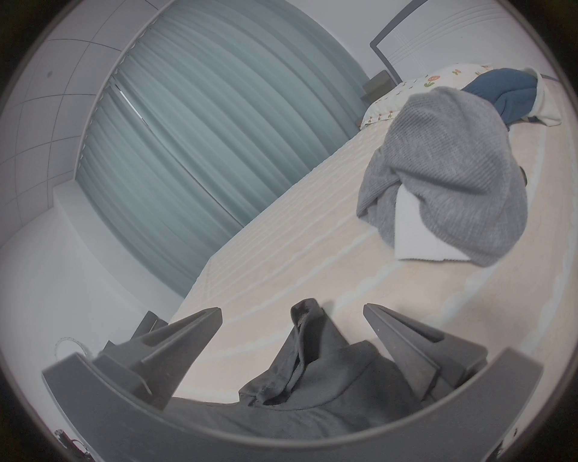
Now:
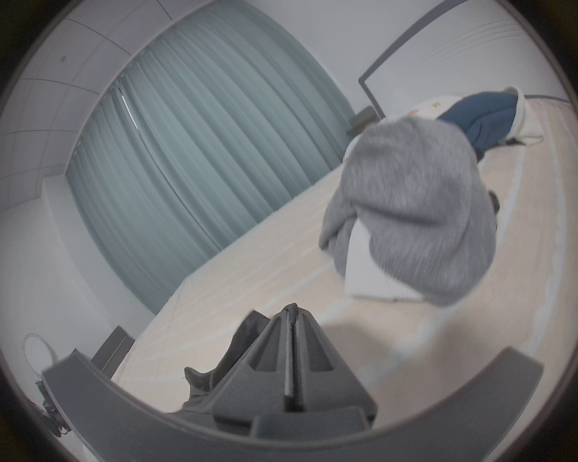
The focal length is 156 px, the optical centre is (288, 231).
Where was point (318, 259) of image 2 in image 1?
[356, 227]
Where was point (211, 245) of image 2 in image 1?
[233, 223]
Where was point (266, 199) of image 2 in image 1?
[282, 172]
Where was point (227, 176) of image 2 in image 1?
[241, 152]
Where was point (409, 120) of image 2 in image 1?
[445, 92]
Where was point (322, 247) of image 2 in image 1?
[360, 215]
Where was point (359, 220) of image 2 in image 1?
[404, 188]
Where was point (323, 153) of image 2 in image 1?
[338, 121]
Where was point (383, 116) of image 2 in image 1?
[400, 81]
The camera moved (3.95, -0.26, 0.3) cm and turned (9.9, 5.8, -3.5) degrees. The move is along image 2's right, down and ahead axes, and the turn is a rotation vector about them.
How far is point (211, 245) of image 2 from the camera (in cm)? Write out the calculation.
In image 1: (233, 223)
Lens distortion: small
Without the rotation = (233, 223) rotated by (-9.9, -5.8, 3.5) degrees = (214, 246)
Shift in x = 214 - 211 = 3 px, too small to triangulate
Depth ≈ 136.8 cm
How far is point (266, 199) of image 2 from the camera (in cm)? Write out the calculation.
In image 1: (282, 172)
Lens distortion: small
Without the rotation = (282, 172) rotated by (-9.9, -5.8, 3.5) degrees = (269, 200)
Shift in x = 269 - 266 = 3 px, too small to triangulate
Depth ≈ 129.2 cm
